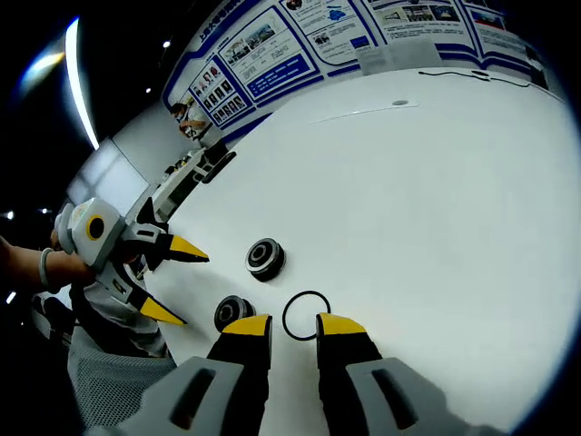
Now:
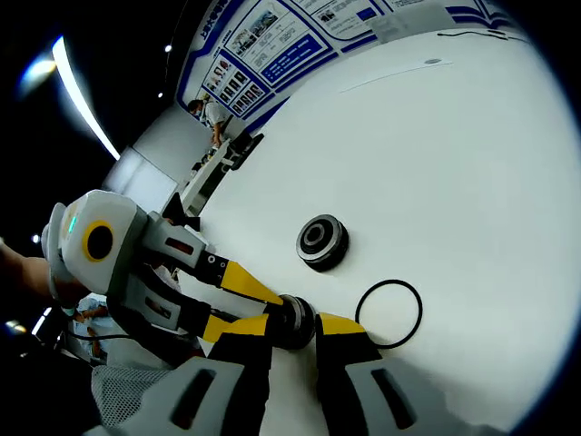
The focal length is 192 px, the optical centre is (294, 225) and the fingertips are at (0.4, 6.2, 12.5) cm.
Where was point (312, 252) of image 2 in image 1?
[256, 265]
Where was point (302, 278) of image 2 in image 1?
[247, 284]
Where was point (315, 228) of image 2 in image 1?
[259, 248]
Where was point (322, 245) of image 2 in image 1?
[263, 261]
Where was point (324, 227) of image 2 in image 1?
[266, 248]
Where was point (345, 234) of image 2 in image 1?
[281, 254]
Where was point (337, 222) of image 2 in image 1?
[276, 245]
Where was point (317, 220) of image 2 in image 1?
[262, 241]
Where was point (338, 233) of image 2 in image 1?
[275, 253]
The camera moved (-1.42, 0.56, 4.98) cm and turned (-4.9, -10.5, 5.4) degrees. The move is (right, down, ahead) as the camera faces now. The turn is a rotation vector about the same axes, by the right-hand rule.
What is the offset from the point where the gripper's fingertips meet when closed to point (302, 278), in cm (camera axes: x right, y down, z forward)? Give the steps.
Same point in image 1: (247, 284)
Lens distortion: too large to triangulate
Depth ≈ 16.2 cm
Right of the camera ≈ 0.8 cm
Down from the camera ≈ 4.6 cm
Offset = (right, down, depth) - fingertips = (0.8, 4.6, 16.2) - (0.4, 6.2, 12.5) = (0.4, -1.6, 3.7) cm
Would closing now pinch that exact spot? no
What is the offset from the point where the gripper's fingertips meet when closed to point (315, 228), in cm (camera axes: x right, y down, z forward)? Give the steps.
Same point in image 1: (259, 248)
Lens distortion: small
Corrected for the turn = (259, 248) rotated by (4.9, 10.5, -5.4) degrees = (296, 233)
Disparity in x = 296 - 315 = -19 px
Pixels from centre = 296 - 294 = 2 px
Depth = (focal length * move right - pixels from centre * move ahead) / disparity = (192 * (-1.42) - 2 * 4.98) / (-19) = (-272.64 - 9.96) / (-19) = -282.6 / (-19) = 14.9 cm
Right of the camera = (x - centre x) * depth / focal length = (315 - 294) * 14.9 / 192 = 1.6 cm
Down from the camera = (y - centre y) * depth / focal length = (228 - 225) * 14.9 / 192 = 0.2 cm
Offset = (right, down, depth) - fingertips = (1.6, 0.2, 14.9) - (0.4, 6.2, 12.5) = (1.2, -6.0, 2.4) cm
Would closing now pinch that exact spot? no
